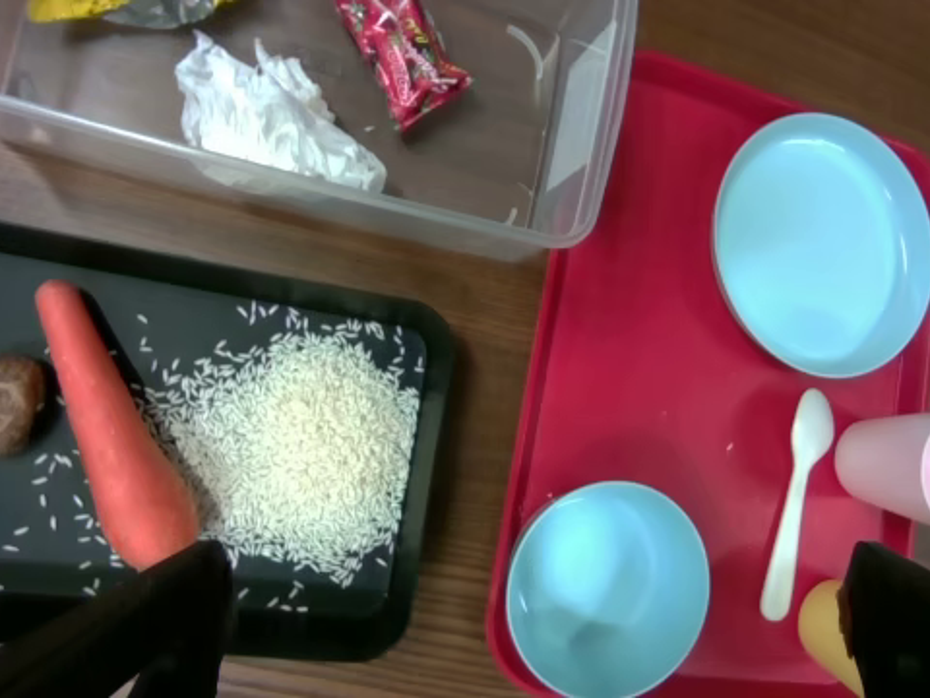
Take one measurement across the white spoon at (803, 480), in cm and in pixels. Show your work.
Physical size: about 15.7 cm
Endpoints: (778, 622), (819, 393)
Apparent size = sqrt((819 - 778)^2 + (622 - 393)^2) = 233 px
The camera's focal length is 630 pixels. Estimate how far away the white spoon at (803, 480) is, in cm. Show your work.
Depth = focal length * physical size / apparent size = 630 * 15.7 / 233 = 42.5 cm
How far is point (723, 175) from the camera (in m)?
0.42
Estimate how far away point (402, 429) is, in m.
0.36
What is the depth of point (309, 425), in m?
0.35
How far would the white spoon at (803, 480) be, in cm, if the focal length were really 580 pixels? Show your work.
Depth = focal length * physical size / apparent size = 580 * 15.7 / 233 = 39.1 cm
